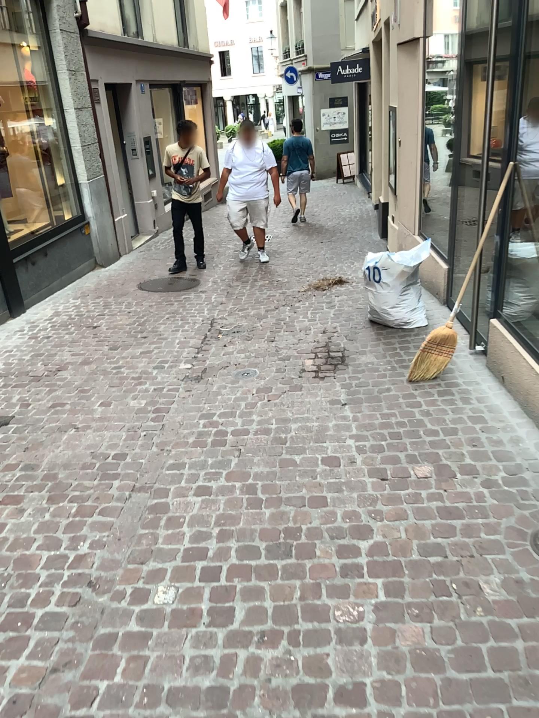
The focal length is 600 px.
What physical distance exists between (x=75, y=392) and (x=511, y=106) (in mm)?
3183

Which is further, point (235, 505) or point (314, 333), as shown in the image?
point (314, 333)

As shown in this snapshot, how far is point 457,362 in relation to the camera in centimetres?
393

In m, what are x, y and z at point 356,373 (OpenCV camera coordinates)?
(0.58, 0.14, 3.96)

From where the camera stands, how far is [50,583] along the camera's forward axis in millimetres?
2266

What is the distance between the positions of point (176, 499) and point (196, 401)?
3.53ft

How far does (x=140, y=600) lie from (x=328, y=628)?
0.68m

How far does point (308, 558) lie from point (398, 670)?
0.58 metres

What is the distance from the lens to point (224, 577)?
2.23 m

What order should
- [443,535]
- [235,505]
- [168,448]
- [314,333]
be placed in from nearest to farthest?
[443,535] → [235,505] → [168,448] → [314,333]

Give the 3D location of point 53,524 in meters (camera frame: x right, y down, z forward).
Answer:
(-0.94, 0.76, 2.62)

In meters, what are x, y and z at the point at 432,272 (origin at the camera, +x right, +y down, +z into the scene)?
(1.26, -0.61, 4.62)

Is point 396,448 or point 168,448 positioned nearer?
point 396,448

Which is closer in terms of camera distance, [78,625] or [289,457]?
[78,625]

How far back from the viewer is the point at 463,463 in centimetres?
282

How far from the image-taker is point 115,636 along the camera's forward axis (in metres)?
2.00

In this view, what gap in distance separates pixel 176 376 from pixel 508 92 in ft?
8.81

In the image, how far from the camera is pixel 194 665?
1.87m

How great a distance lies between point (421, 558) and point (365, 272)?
9.12 ft

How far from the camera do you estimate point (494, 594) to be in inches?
80.5

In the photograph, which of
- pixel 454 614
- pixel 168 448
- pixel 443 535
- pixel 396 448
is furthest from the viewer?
pixel 168 448

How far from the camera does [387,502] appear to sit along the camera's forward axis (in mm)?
2588

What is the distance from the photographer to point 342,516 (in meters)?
2.52
